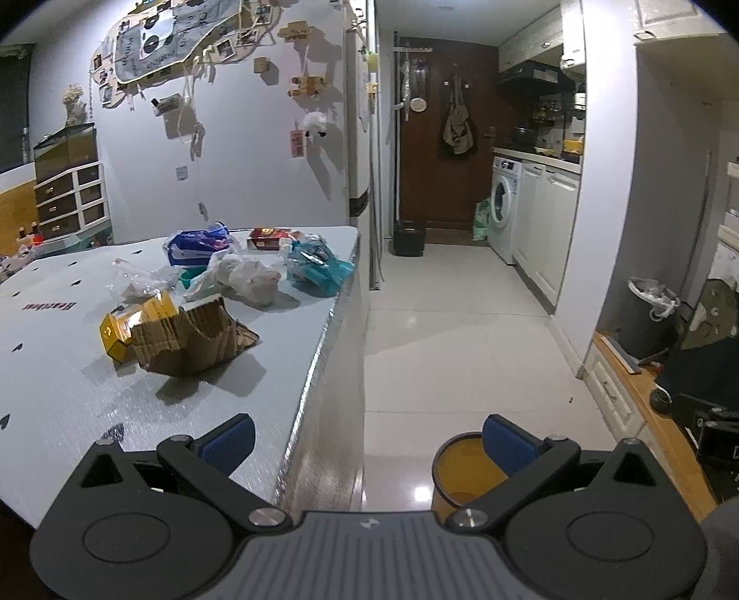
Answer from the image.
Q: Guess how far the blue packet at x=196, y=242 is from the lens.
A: Depth: 0.489 meters.
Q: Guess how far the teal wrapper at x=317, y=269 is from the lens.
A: Depth: 0.426 meters.
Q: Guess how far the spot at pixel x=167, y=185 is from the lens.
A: Depth: 1.153 meters.
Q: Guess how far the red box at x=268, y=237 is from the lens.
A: Depth: 0.591 meters.
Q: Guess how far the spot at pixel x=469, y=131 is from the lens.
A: Depth: 2.704 meters.
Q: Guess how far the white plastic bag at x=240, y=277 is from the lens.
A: Depth: 0.404 meters.
